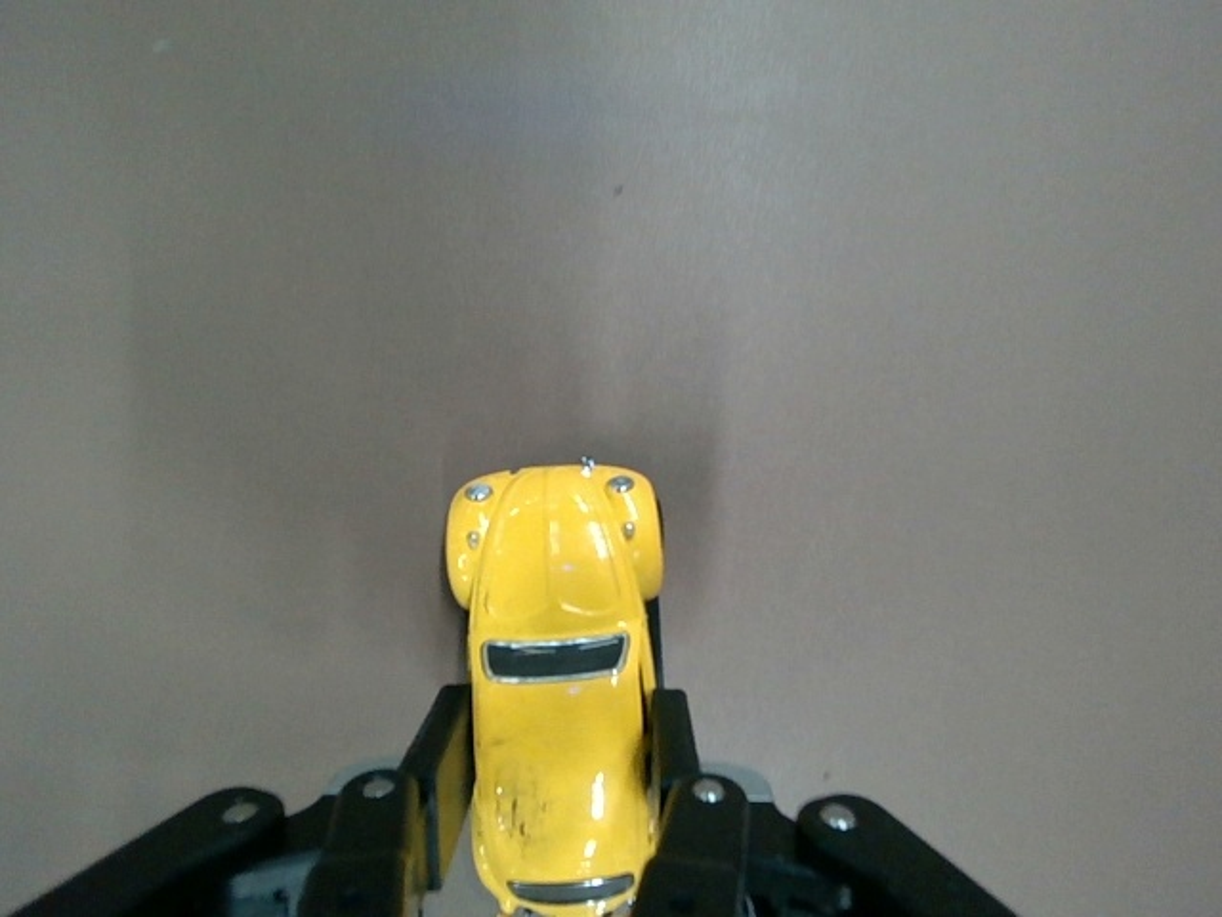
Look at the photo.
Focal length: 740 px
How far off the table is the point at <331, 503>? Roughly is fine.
About 0.00 m.
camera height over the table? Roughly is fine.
About 0.18 m.
